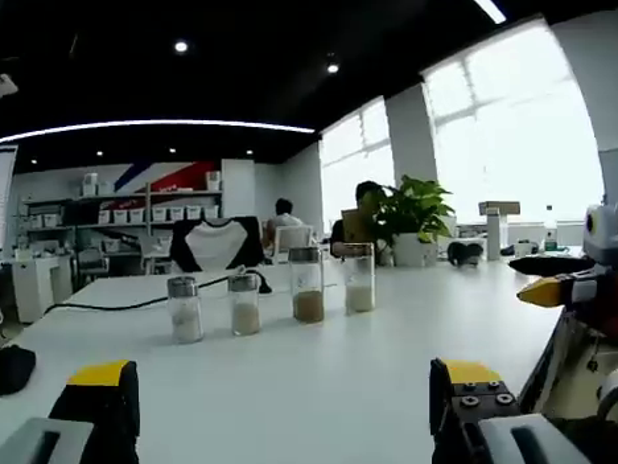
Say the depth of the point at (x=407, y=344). 0.32 metres
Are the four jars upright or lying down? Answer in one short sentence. All four jars are standing upright.
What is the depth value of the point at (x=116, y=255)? 3.99 metres
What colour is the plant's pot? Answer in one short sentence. The plant's pot is white.
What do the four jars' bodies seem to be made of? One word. Glass
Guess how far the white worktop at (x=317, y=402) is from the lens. 0.20 metres
